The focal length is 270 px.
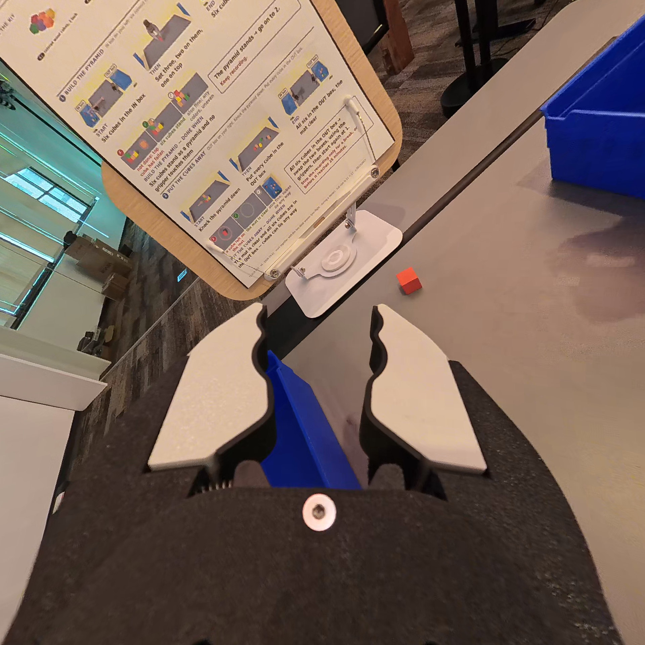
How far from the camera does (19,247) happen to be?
3.91m

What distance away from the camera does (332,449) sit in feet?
1.02

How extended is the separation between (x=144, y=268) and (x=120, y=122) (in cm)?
463.1

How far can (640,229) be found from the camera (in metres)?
0.29

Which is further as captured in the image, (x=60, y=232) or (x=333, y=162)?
(x=60, y=232)

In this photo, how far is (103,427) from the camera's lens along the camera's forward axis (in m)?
2.38

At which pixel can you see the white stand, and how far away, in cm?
[344,260], 50.8 cm

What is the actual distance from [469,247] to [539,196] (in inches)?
4.25

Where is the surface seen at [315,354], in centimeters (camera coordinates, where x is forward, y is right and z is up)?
(45.3, -1.1, -5.3)

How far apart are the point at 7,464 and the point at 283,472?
307.5cm

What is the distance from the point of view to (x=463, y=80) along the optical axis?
1.71 meters

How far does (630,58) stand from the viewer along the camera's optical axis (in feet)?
1.02

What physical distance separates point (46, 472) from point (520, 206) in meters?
3.47

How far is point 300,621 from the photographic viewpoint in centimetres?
3.8

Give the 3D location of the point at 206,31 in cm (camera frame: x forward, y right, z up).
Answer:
(28.9, -12.4, 31.1)

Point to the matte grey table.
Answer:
(523, 349)

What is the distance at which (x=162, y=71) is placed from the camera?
29.3cm

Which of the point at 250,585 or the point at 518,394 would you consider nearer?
the point at 250,585

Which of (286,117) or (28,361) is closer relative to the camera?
(286,117)
